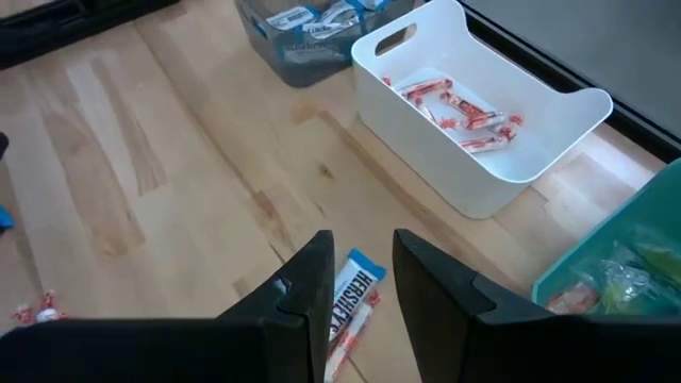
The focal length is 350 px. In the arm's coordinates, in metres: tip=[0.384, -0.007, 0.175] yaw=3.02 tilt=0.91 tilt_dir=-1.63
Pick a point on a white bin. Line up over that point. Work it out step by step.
White bin: pixel (479, 181)
Spot straight below the gripper: (368, 337)
Gap right in the picture ≈ 0.086 m
Gap up in the picture ≈ 0.100 m
Picture right, in the arm's axes = (cos(yaw), sin(yaw)) = (cos(3.02), sin(3.02)) = (-0.993, 0.121)
Picture up, in the arm's axes = (-sin(yaw), cos(yaw)) = (-0.121, -0.993)
Move = gap right * picture right + gap up * picture up = 0.086 * (-0.993, 0.121) + 0.100 * (-0.121, -0.993) = (-0.097, -0.089) m
New position = tip + move = (0.384, -0.007) + (-0.097, -0.089) = (0.287, -0.096) m
Distance to move = sqrt((-0.097)^2 + (-0.089)^2) = 0.132 m
Lined up before moving (within 0.02 m)? 0.132 >= 0.02, so no
